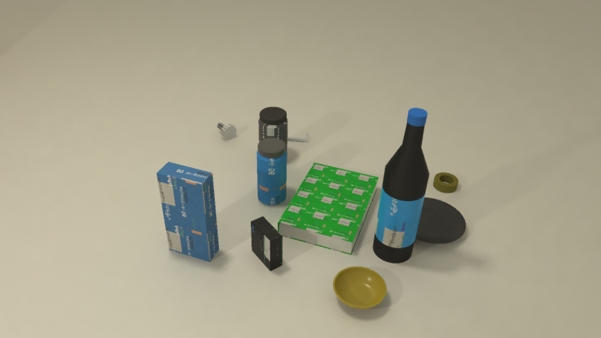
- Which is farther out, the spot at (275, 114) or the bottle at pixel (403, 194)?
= spot at (275, 114)
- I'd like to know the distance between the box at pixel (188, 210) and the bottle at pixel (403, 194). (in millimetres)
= 368
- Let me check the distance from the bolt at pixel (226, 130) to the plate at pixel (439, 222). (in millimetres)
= 557
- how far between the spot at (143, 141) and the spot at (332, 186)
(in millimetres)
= 506
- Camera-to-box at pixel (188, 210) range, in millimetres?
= 882
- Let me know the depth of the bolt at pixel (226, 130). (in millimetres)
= 1265
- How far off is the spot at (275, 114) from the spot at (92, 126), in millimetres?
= 515
